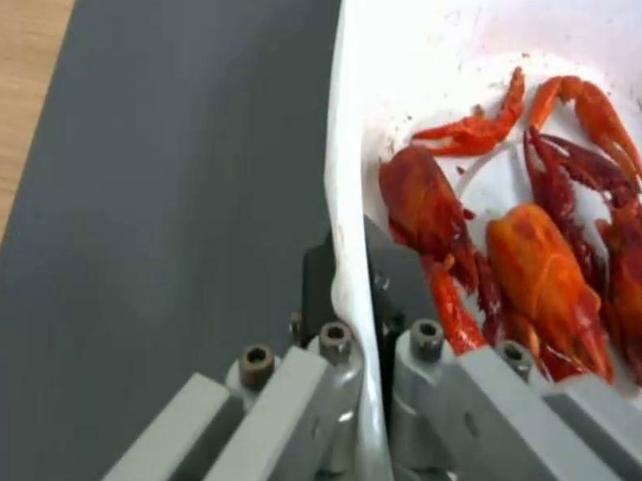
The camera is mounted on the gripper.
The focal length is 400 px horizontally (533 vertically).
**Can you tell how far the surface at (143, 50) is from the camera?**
19.6 centimeters

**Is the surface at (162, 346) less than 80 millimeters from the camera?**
No

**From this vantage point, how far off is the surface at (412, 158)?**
17.3 centimeters

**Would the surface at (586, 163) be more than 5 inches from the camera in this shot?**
Yes

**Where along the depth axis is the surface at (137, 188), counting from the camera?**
17.6 centimeters

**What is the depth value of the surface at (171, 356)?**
15.8 centimeters

